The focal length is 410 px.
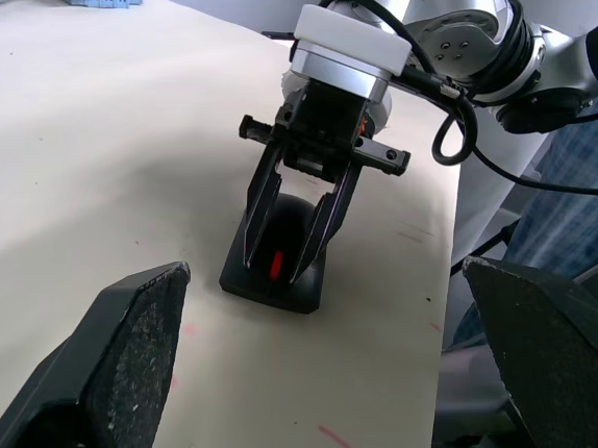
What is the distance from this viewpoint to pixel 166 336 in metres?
0.085

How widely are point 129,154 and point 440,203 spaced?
0.901 ft

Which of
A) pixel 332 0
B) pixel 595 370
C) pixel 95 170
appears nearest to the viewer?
pixel 595 370

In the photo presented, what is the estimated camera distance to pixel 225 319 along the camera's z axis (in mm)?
207

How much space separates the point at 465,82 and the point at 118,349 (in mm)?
302

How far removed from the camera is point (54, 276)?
204 millimetres

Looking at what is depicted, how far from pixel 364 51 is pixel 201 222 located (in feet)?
0.474

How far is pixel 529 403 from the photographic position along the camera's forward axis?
76 millimetres

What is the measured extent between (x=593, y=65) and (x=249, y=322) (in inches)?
11.67

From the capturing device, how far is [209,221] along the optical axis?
26.3 centimetres

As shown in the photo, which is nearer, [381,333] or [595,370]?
[595,370]

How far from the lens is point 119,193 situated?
0.269 metres

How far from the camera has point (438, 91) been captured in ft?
0.696

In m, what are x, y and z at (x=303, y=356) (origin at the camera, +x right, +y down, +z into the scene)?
(0.002, 0.066, 0.203)

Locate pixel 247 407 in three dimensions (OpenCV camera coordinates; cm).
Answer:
(-2.2, 7.9, 17.4)

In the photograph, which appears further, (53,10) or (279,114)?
(53,10)

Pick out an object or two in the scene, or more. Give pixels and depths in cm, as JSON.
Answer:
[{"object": "mouse", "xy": [277, 266], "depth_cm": 22.5}]

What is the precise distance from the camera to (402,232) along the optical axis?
0.326m
